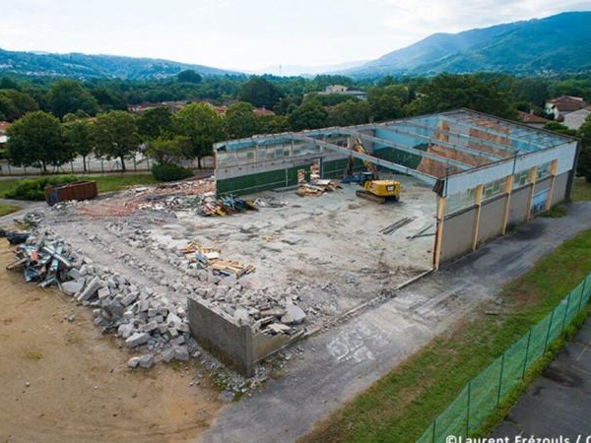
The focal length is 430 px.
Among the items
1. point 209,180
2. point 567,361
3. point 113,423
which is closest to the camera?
point 113,423

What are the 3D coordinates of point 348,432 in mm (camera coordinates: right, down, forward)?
(1416, 5680, 11594)

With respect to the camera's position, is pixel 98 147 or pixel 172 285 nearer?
pixel 172 285

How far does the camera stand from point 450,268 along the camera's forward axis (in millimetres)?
21766

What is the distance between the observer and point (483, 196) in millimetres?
23297

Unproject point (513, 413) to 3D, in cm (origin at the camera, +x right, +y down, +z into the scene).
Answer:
(614, 542, 1213)

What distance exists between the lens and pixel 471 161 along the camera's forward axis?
99.7 feet

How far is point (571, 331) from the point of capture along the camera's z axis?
1597cm

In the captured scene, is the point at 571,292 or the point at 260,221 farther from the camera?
the point at 260,221

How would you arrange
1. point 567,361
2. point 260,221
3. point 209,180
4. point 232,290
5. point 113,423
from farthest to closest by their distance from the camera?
point 209,180 → point 260,221 → point 232,290 → point 567,361 → point 113,423

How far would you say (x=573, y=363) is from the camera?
1436cm

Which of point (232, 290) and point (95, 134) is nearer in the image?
point (232, 290)

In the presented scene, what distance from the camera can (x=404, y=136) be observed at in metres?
40.3

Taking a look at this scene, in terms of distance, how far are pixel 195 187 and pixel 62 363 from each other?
24905 mm

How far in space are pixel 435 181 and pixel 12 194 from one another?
35.2m

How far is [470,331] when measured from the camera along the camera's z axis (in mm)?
16376

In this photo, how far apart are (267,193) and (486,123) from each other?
18.8 meters

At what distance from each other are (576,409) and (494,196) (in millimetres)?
14214

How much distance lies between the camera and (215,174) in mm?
34093

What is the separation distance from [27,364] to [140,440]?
606cm

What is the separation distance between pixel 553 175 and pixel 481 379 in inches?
882

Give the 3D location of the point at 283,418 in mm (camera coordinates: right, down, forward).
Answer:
(-346, 5545, 12110)

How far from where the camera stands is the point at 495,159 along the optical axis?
26.7 m
